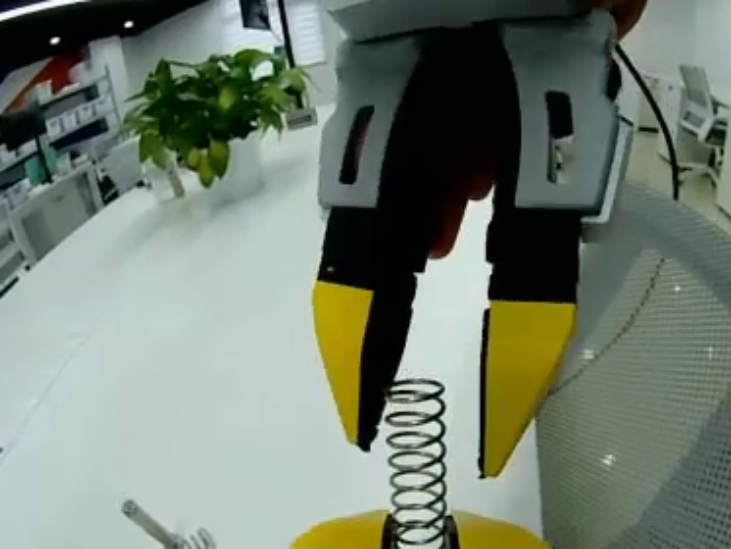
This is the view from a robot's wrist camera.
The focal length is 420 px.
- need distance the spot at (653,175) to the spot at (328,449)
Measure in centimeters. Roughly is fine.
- That's roughly 329 centimeters.
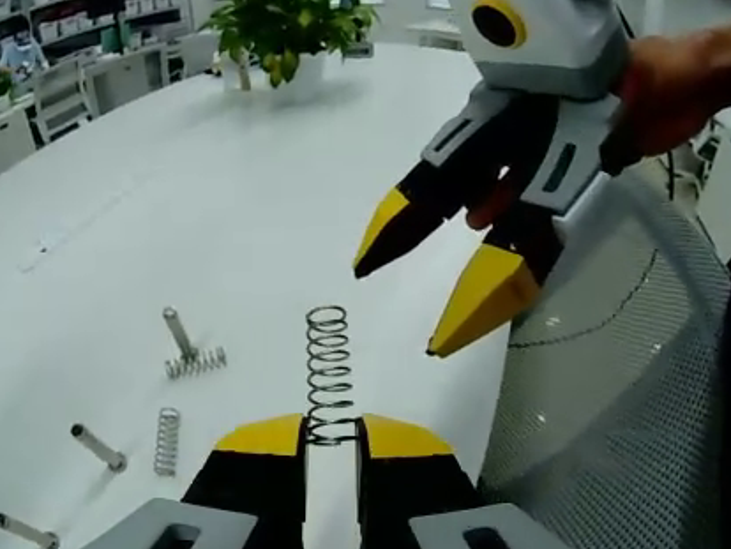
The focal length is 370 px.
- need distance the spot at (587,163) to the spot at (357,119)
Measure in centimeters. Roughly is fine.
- That's roughly 67 centimeters.
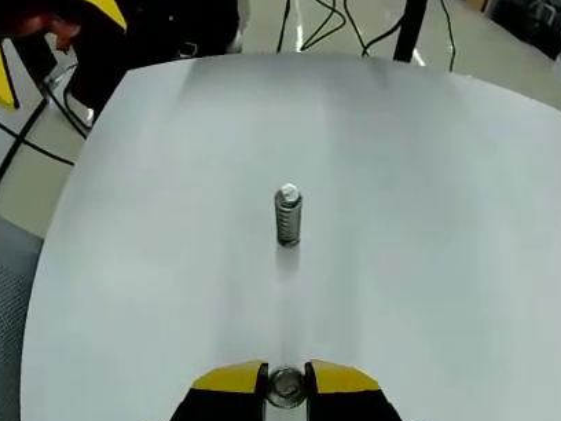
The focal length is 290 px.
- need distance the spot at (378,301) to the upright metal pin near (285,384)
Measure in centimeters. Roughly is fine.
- That's roughly 10 centimeters.
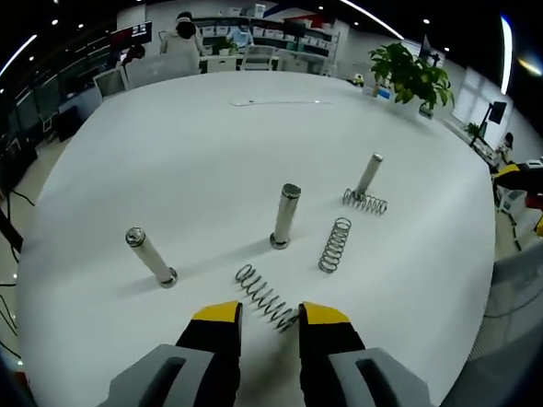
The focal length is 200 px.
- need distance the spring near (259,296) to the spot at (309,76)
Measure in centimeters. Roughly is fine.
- That's roughly 112 centimeters.
